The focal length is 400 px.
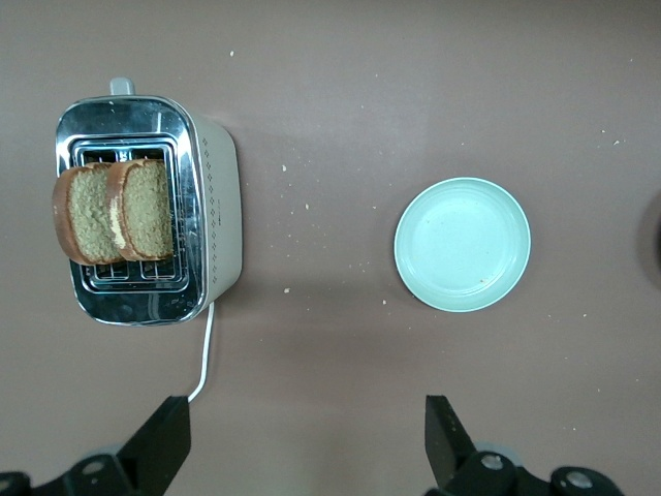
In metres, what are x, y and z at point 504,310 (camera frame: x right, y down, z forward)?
(0.264, 0.090, 0.618)

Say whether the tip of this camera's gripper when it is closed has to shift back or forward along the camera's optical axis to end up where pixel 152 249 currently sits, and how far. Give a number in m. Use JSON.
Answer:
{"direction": "forward", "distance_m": 0.255}

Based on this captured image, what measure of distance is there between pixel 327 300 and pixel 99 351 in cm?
38.0

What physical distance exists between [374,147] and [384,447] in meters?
0.482

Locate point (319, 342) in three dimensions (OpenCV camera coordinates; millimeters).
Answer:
(-22, 142, 631)

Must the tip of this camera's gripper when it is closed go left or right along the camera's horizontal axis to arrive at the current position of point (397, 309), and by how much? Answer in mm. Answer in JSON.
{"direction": "right", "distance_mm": 108}

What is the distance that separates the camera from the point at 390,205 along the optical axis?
0.597 m

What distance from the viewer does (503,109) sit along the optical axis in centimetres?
57.2

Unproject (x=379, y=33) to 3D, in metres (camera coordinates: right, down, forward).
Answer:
(0.064, -0.308, 0.560)

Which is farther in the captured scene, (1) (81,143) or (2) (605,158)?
(2) (605,158)

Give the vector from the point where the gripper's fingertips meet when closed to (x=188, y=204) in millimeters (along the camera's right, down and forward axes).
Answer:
(-144, -114, 259)

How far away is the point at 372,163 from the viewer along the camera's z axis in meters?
0.588

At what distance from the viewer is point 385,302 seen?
620 millimetres

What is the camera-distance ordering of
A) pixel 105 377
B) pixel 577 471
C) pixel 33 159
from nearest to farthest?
pixel 577 471, pixel 33 159, pixel 105 377

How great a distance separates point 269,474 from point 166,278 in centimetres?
42.3

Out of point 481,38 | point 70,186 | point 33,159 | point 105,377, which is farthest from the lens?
point 105,377

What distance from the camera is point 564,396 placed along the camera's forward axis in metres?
0.638

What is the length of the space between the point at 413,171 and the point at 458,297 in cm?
20.1

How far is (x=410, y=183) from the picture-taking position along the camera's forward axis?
59.1 centimetres

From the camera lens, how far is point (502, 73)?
0.565 m

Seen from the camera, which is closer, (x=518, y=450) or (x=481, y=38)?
(x=481, y=38)

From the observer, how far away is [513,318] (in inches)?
24.39

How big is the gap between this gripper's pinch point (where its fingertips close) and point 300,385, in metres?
0.505

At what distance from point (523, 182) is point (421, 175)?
5.90 inches

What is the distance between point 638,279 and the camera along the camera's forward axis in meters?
0.606

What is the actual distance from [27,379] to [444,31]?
0.845 m

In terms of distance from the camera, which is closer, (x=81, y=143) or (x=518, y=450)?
(x=81, y=143)
